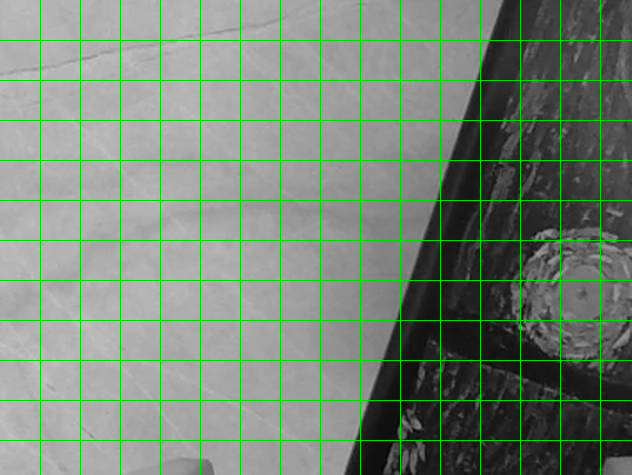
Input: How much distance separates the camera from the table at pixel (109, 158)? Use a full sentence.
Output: The depth of the table at pixel (109, 158) is 187 millimetres.
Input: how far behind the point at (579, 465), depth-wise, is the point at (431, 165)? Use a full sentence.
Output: With the point at (579, 465) set to zero depth, the point at (431, 165) sits at 83 millimetres.
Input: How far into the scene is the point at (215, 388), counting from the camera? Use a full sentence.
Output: The estimated depth of the point at (215, 388) from the camera is 189 millimetres.
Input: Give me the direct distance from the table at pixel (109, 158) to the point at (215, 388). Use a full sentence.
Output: distance from the table at pixel (109, 158) to the point at (215, 388) is roughly 66 millimetres
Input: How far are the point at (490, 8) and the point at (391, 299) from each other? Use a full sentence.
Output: Going straight from the point at (490, 8) to the point at (391, 299) covers 76 millimetres.
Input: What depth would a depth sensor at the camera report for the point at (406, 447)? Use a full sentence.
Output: The point at (406, 447) sits 92 millimetres from the camera.
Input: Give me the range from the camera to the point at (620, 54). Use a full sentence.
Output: The distance from the camera to the point at (620, 54) comes out to 86 millimetres.
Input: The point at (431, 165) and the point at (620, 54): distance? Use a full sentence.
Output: A straight line from the point at (431, 165) to the point at (620, 54) would be 87 millimetres long.
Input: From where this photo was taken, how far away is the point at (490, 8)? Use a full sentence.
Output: The image puts the point at (490, 8) at a depth of 166 millimetres.
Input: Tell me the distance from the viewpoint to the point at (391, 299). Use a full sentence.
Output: From the lens, the point at (391, 299) is about 178 millimetres away.
